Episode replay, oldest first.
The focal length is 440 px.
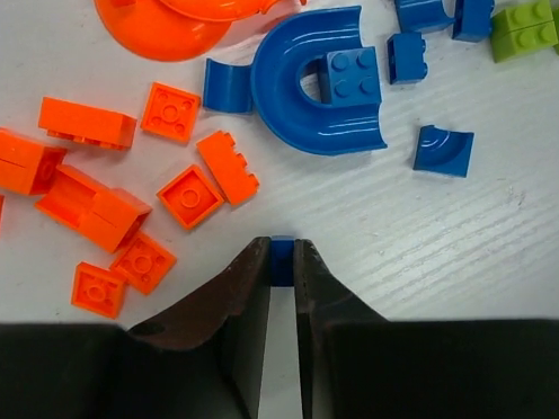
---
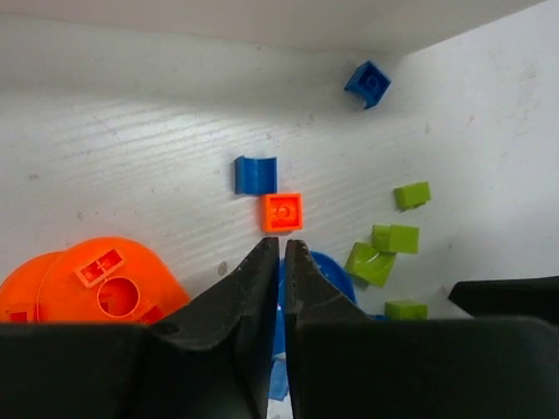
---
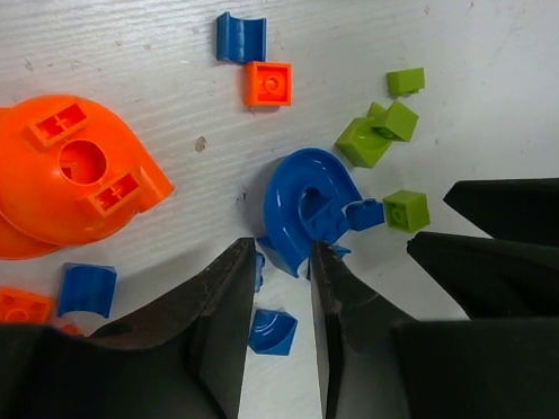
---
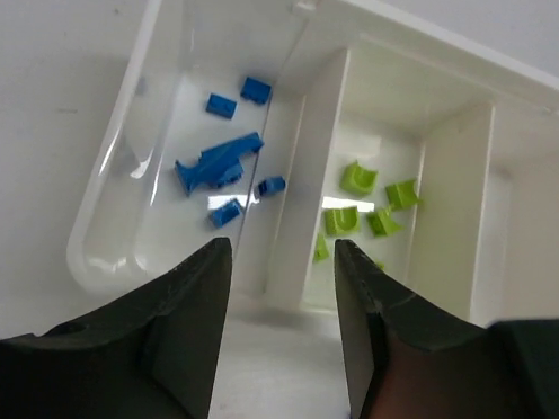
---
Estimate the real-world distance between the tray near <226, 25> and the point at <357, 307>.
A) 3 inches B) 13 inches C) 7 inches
C) 7 inches
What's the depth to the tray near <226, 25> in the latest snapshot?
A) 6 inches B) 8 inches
B) 8 inches
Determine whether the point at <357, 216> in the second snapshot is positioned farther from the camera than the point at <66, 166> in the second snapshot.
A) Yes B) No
A) Yes
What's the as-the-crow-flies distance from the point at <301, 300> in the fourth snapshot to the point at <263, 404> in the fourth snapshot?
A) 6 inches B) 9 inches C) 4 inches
C) 4 inches
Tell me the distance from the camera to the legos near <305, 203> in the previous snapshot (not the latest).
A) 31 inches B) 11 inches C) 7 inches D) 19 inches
C) 7 inches
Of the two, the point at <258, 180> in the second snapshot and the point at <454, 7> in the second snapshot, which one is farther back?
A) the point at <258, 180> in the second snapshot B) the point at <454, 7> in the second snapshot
A) the point at <258, 180> in the second snapshot
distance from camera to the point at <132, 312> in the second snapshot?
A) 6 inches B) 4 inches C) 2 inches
A) 6 inches
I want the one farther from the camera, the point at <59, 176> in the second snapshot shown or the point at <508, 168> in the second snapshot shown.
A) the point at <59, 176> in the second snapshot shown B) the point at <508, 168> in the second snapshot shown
B) the point at <508, 168> in the second snapshot shown
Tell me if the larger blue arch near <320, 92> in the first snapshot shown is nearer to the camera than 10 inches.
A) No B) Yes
B) Yes
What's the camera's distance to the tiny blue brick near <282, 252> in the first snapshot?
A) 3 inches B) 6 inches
B) 6 inches
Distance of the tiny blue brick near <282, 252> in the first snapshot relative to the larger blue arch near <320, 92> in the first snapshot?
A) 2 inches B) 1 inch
A) 2 inches
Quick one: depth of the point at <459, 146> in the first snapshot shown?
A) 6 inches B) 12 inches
A) 6 inches
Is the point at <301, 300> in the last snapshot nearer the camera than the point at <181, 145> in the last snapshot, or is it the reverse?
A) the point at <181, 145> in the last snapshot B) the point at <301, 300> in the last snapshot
B) the point at <301, 300> in the last snapshot
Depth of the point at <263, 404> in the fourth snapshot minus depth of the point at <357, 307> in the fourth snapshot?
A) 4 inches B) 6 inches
B) 6 inches
